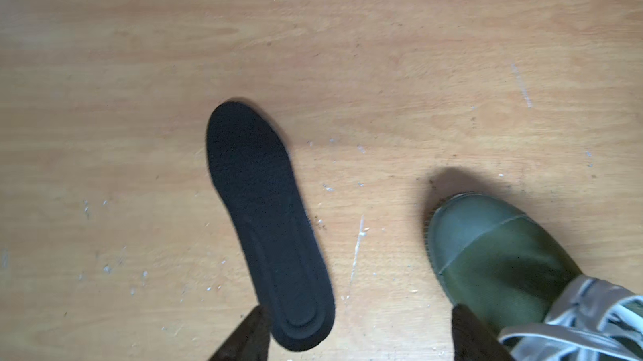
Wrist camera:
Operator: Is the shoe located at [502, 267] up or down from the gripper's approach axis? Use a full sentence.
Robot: To aim directly at the shoe located at [502, 267], the end effector must shift, in its own frame, down.
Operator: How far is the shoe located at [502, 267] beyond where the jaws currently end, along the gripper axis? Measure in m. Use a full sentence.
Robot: Moving straight along its axis, the tool tip reaches the level of the shoe located at [502, 267] after 0.091 metres.
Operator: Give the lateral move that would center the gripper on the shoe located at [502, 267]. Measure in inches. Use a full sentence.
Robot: With respect to the gripper tips, the lateral displacement of the shoe located at [502, 267] is 4.6 inches to the right.
